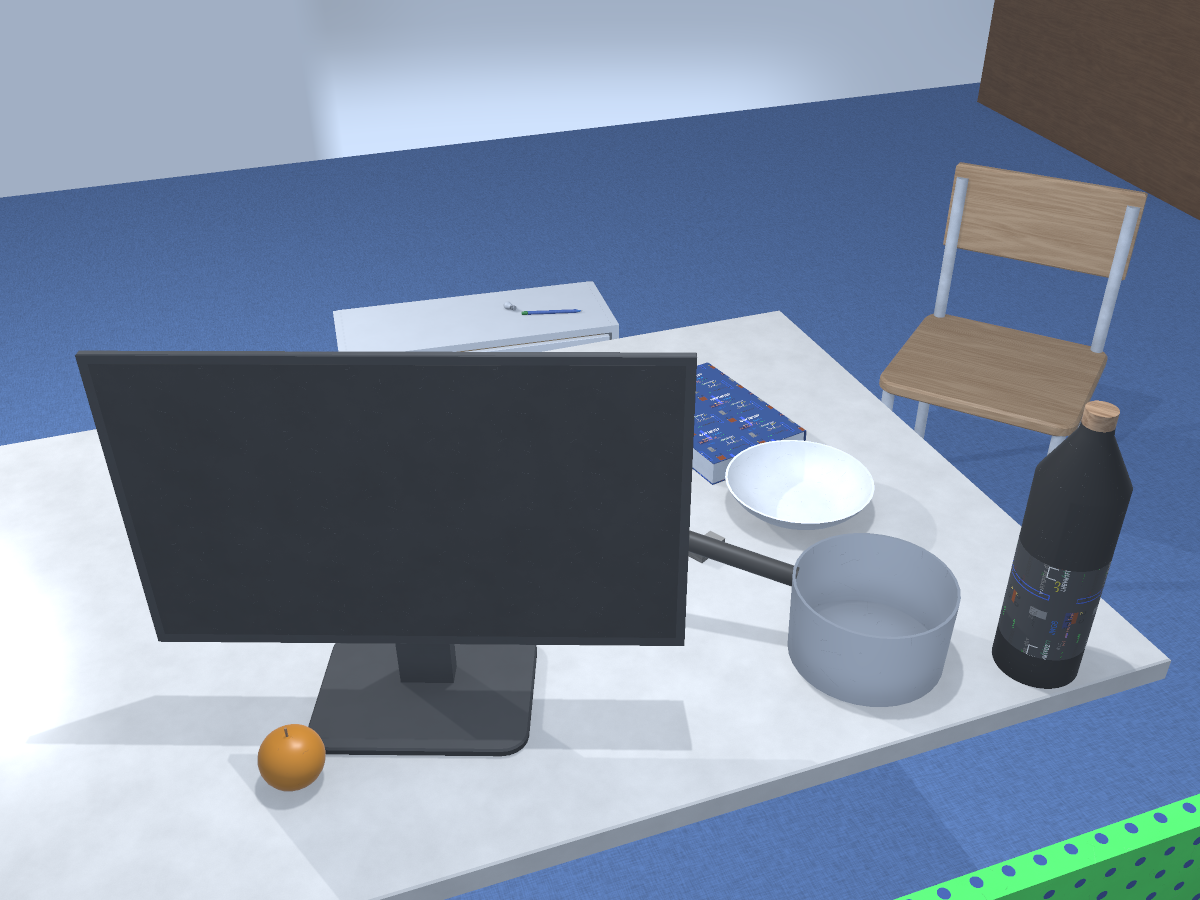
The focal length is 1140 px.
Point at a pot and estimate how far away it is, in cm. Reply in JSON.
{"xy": [864, 602], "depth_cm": 128.8}
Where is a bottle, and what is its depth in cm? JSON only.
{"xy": [1064, 553], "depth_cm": 108.7}
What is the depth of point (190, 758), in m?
1.108
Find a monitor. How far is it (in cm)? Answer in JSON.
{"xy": [406, 518], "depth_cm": 105.1}
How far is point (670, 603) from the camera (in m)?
1.100
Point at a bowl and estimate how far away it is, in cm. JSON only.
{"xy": [799, 484], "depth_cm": 148.4}
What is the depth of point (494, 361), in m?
0.960
